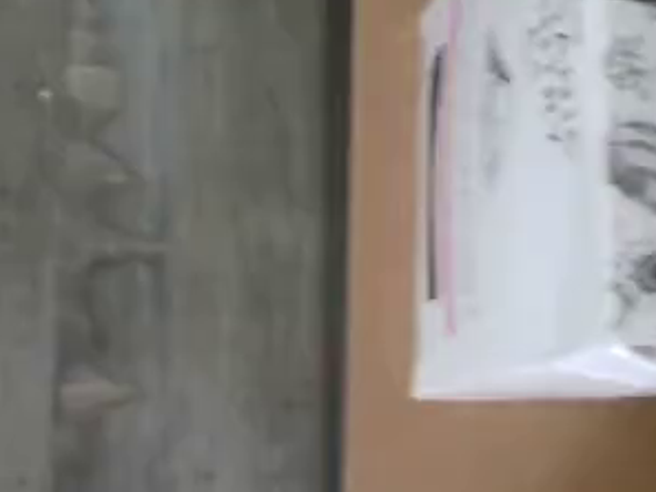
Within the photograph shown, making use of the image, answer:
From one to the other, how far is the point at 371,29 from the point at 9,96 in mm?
137

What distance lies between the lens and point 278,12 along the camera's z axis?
1.600 ft

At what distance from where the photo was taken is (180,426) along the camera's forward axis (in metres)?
0.459

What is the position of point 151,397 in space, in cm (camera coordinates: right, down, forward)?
(-6.1, 5.3, 46.0)

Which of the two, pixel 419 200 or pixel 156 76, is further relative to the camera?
pixel 156 76

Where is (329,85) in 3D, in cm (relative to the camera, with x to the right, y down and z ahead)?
(0.0, -5.8, 48.6)

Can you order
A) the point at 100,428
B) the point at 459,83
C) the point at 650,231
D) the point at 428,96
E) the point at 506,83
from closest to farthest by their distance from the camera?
the point at 650,231 < the point at 506,83 < the point at 459,83 < the point at 428,96 < the point at 100,428

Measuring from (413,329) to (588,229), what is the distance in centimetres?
17.1

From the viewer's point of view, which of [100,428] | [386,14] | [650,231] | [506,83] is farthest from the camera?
[100,428]

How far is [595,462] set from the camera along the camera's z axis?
0.402 m

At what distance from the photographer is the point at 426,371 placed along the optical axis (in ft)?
1.235

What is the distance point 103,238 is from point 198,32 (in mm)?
83

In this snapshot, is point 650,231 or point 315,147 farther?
point 315,147

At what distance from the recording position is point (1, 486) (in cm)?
44.7

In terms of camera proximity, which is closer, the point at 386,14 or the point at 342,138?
the point at 386,14

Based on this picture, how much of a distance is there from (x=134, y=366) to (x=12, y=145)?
90 millimetres

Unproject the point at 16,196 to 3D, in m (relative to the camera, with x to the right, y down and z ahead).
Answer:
(-0.110, -0.018, 0.464)

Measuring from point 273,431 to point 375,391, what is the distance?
7.5 cm

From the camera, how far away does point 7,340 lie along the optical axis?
0.456m

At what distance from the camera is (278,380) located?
0.467 m

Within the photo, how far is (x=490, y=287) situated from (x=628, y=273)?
0.259 feet

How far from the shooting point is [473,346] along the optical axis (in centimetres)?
31.9

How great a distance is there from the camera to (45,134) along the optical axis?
46.9cm
